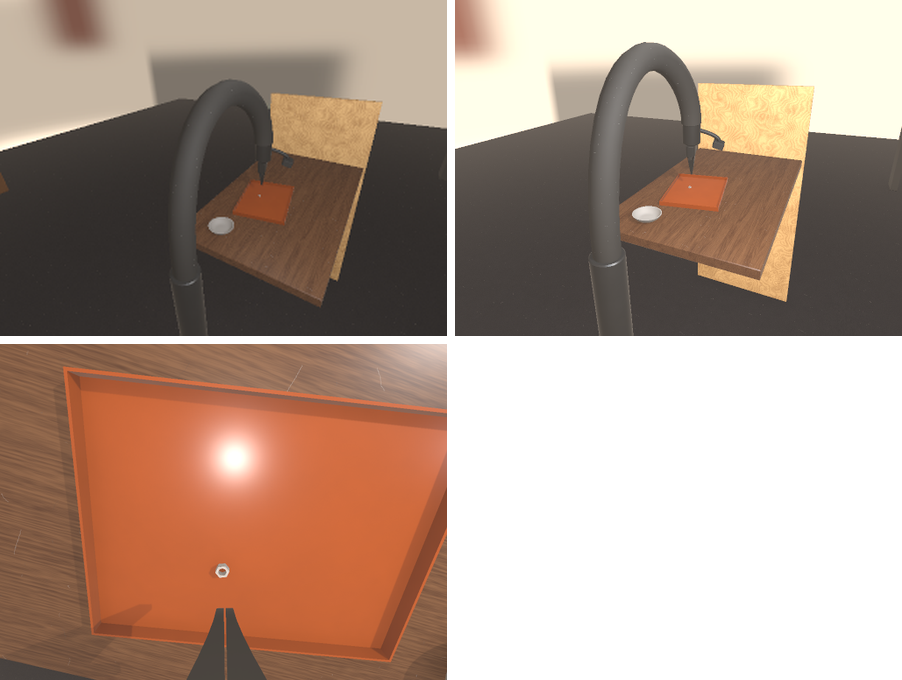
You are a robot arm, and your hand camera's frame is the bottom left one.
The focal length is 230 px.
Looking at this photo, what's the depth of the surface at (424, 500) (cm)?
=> 16.0 cm, roughly.
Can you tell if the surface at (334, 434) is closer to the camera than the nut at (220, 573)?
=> Yes.
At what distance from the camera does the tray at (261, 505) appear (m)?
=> 0.165 m or so.
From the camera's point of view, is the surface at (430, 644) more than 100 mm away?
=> Yes.
